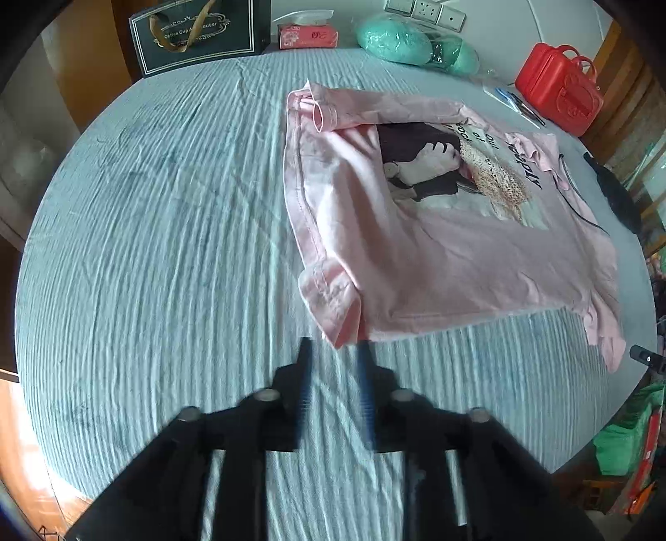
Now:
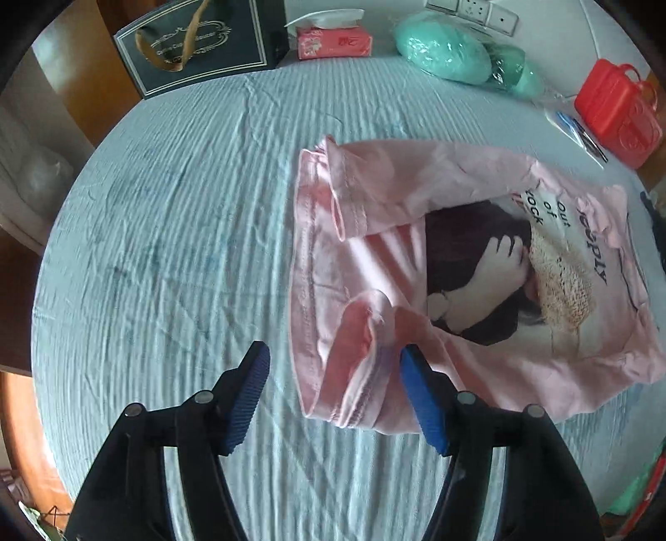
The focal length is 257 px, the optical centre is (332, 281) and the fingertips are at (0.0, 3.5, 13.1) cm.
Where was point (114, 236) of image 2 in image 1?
[130, 156]
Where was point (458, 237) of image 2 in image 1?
[402, 137]
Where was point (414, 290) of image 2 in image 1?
[373, 158]
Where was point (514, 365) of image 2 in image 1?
[460, 206]
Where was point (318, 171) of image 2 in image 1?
[300, 105]
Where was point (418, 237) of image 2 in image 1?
[373, 134]
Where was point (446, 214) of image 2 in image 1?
[392, 126]
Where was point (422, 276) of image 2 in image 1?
[378, 152]
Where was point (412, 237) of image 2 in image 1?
[368, 134]
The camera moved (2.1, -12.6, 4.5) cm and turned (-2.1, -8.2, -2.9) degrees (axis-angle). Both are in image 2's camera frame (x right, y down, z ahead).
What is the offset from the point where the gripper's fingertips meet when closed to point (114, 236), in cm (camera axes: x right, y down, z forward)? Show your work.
In image 1: (130, 156)
Lens distortion: too large to triangulate
Estimated depth ≈ 19.3 cm
Right of the camera ≈ -22.7 cm
Down from the camera ≈ -4.7 cm
From the fingertips = (right, down, depth) − fingertips = (-22.7, -4.7, 19.3) − (0.0, 3.5, 13.1) = (-22.7, -8.2, 6.2) cm
If I closed now, would that point be between the fingertips? no
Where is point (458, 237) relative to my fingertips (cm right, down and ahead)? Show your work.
In image 1: (402, 137)
Lens distortion: too large to triangulate
Estimated depth ≈ 17.5 cm
Right of the camera ≈ 9.5 cm
Down from the camera ≈ -3.3 cm
From the fingertips = (right, down, depth) − fingertips = (9.5, -3.3, 17.5) − (0.0, 3.5, 13.1) = (9.5, -6.8, 4.4) cm
If I closed now, would that point be between the fingertips? no
